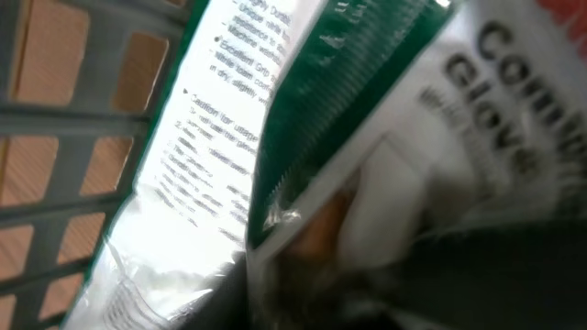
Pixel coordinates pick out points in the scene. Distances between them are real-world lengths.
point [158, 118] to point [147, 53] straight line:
23 millimetres
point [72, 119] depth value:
87 millimetres
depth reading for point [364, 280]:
83 millimetres
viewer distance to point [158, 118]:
105 millimetres
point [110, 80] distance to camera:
88 millimetres
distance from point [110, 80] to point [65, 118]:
17 millimetres
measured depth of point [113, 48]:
83 millimetres
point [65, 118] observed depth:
86 millimetres
